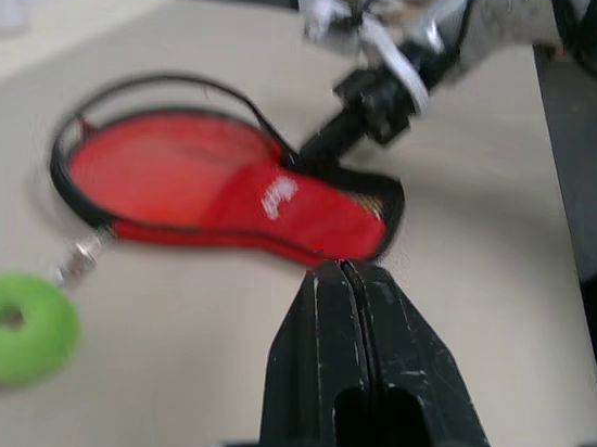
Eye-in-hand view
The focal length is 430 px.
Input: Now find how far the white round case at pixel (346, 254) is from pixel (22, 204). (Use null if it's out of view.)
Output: null
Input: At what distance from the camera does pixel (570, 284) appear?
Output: 0.287 m
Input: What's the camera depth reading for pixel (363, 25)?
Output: 0.329 m
